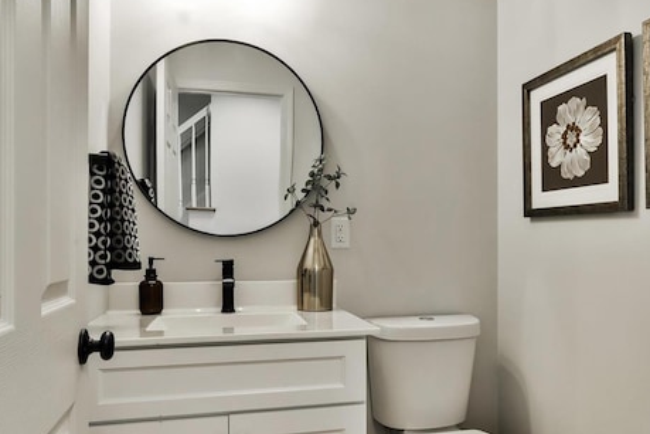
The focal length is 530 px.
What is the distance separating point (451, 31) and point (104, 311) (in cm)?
173

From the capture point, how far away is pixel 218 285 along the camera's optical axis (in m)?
1.99

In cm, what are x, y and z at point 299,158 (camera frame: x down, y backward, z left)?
(-23, -207, 9)

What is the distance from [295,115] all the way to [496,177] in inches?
34.9

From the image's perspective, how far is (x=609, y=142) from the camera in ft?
5.06

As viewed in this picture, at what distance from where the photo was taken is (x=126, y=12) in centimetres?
199

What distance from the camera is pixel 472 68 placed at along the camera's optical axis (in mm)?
2219

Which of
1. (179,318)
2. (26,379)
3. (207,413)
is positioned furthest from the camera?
(179,318)

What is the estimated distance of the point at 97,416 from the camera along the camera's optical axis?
1.43 meters

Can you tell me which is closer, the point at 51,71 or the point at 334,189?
the point at 51,71

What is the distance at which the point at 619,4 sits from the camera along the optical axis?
1.52 metres

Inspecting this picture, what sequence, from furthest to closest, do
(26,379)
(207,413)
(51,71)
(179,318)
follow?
(179,318) > (207,413) > (51,71) > (26,379)

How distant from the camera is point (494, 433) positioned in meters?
2.15

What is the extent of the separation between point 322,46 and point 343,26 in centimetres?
12

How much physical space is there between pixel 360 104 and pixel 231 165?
0.57 metres

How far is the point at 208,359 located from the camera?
58.4 inches

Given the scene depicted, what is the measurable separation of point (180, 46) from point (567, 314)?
5.54ft

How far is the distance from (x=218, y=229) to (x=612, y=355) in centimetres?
140

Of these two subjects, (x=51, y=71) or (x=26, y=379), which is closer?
(x=26, y=379)

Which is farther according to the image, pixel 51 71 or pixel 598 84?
pixel 598 84

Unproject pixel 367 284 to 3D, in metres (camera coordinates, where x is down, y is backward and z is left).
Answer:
(0.27, -2.10, -0.17)

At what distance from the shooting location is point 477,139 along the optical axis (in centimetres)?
221

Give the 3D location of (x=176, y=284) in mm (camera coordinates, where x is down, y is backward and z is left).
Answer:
(246, -1960, 536)
